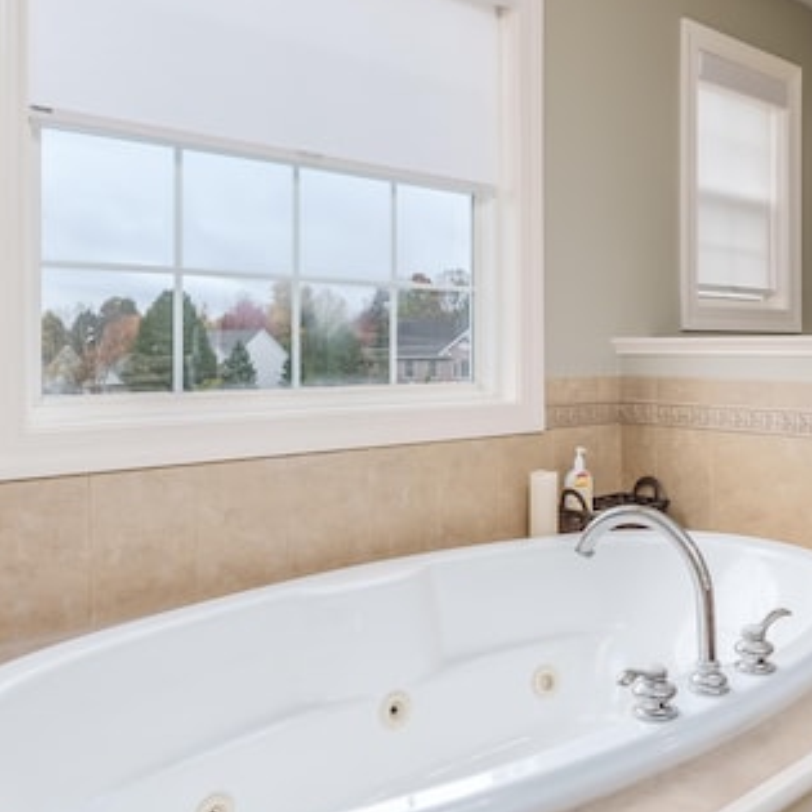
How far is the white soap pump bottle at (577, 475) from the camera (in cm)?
261.7
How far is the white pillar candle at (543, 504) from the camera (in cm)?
258.0
